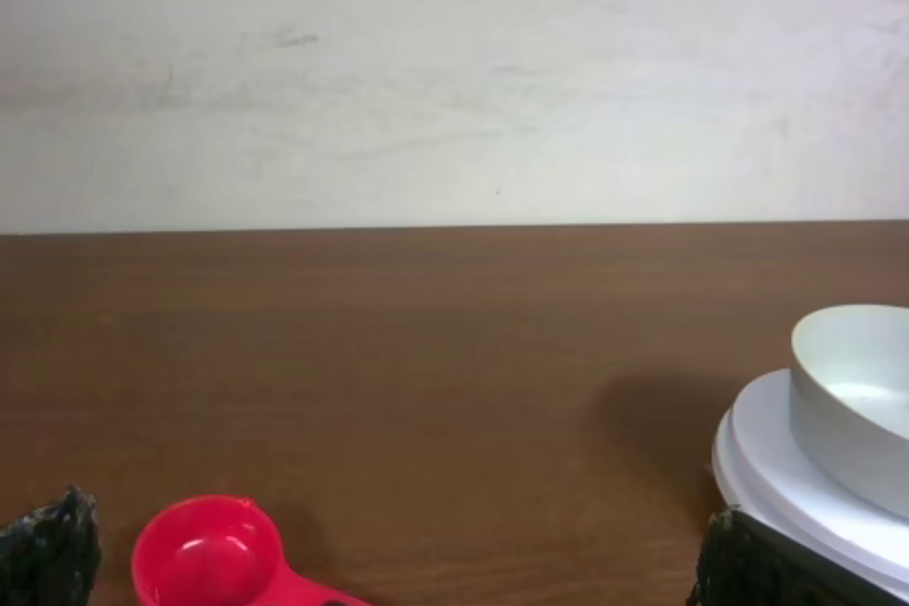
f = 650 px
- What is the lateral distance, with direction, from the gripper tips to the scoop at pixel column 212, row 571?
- Something like 84 mm left.
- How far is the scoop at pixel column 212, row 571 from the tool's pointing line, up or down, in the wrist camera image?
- You need 149 mm down.
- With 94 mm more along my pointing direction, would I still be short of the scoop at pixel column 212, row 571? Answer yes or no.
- yes
